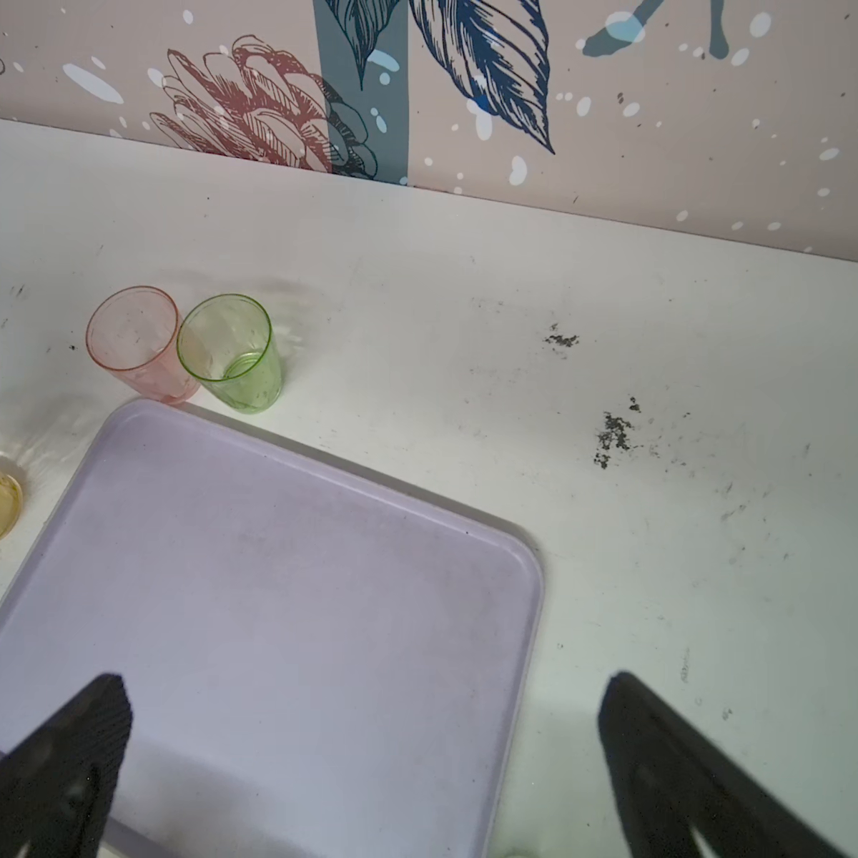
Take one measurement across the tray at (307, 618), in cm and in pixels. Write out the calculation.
Actual size ≈ 38.6 cm
Edge pixels: (15, 578), (504, 765)
Size in pixels = √((504 - 15)² + (765 - 578)²) = 524 px
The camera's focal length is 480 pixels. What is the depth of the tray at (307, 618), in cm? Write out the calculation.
Depth = focal length × actual size / size in pixels = 480 × 38.6 / 524 = 35.4 cm
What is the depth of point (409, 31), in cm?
41.0
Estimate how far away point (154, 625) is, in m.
0.365
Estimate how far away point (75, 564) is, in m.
0.386
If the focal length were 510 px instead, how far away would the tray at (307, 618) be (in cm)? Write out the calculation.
Depth = focal length × actual size / size in pixels = 510 × 38.6 / 524 = 37.6 cm
